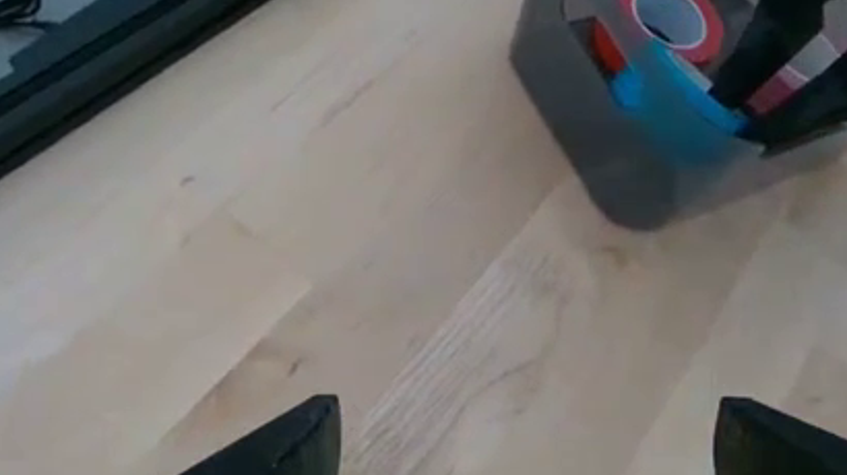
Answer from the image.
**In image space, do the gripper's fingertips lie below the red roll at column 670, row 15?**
yes

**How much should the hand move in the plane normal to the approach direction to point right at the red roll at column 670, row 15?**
right by 9.6 cm, up by 7.6 cm

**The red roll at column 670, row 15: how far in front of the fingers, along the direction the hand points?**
27.1 cm

